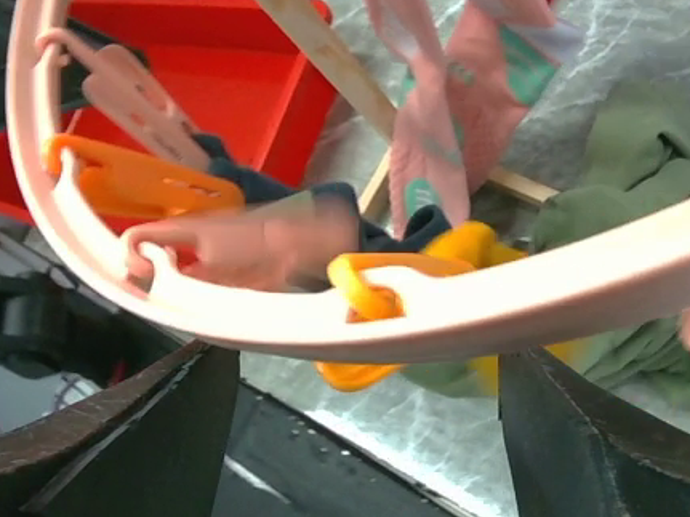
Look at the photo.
- What's the forward offset of the pink sock @ [426, 170] from the fingertips along the tool axis?
- 295 mm
- is the pink sock @ [426, 170] on the gripper's right side
- Yep
- How far from the tips of my gripper is the orange clip @ [124, 183]?
- 86 mm
